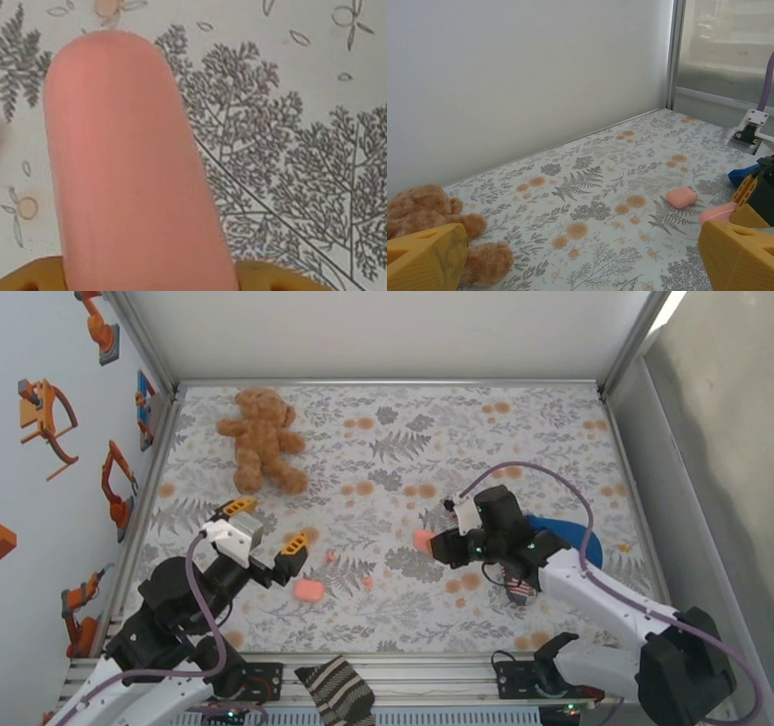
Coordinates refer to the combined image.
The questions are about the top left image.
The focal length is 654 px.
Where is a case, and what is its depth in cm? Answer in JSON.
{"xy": [129, 214], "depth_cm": 8.0}
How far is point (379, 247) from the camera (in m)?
0.183
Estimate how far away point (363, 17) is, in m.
0.201
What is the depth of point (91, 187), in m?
0.084
